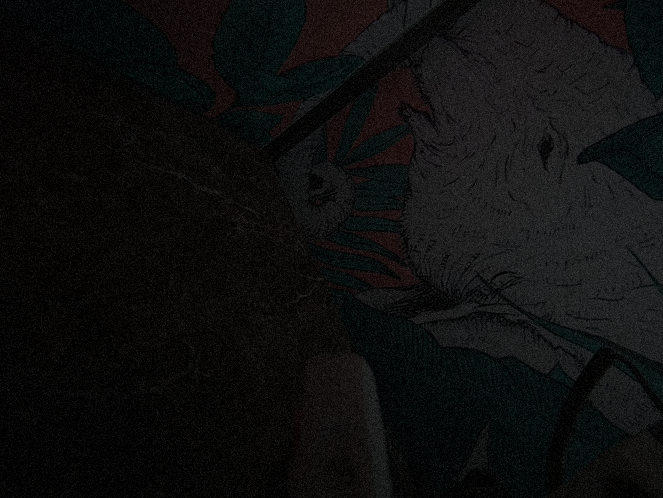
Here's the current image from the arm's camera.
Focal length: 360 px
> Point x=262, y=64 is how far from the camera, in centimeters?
63.9 cm.
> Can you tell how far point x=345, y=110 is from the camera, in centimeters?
80.9 cm.
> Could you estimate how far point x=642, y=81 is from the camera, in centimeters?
59.6 cm.
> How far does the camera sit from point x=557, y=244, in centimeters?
63.7 cm.
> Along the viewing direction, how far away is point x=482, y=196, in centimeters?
69.1 cm.
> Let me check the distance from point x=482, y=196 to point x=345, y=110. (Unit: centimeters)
34.6 cm.
